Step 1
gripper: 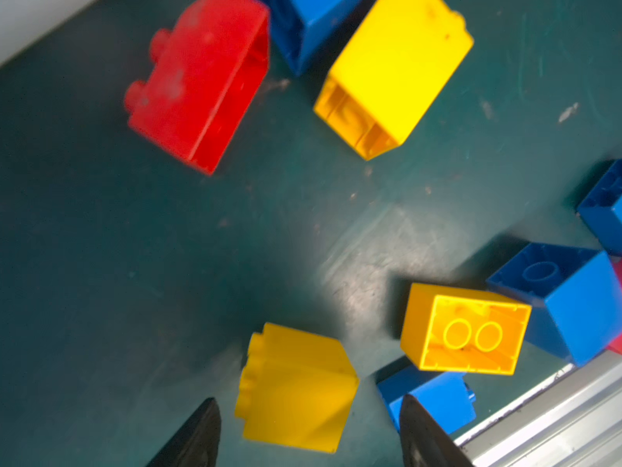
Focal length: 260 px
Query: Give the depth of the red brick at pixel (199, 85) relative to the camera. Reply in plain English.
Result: It's about 7.9 centimetres away.
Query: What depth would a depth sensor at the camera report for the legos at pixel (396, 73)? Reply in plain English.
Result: It's about 8.8 centimetres away.
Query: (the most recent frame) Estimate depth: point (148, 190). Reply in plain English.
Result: Depth: 10.8 centimetres.
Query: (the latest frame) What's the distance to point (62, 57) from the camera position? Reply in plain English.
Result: I'd say 9.7 centimetres.
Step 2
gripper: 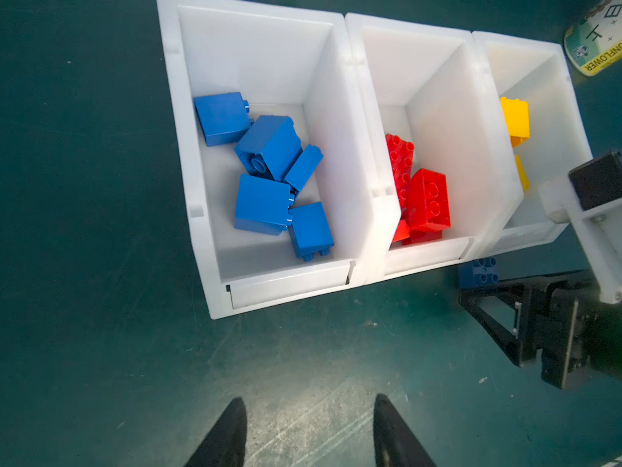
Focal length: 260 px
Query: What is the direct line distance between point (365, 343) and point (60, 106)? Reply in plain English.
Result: It comes to 30.0 centimetres.
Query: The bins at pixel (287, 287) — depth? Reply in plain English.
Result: Roughly 18.4 centimetres.
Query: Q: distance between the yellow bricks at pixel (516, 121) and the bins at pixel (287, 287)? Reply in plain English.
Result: Estimated: 28.9 centimetres.
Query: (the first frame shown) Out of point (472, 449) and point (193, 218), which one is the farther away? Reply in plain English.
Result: Point (472, 449) is further.
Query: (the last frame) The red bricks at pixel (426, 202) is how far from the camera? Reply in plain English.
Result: Around 23.7 centimetres.
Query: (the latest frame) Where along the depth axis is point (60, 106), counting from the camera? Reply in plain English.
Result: I'd estimate 19.8 centimetres.
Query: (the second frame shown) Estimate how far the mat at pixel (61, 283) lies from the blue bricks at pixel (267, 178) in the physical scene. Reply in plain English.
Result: Straight line: 16.0 centimetres.
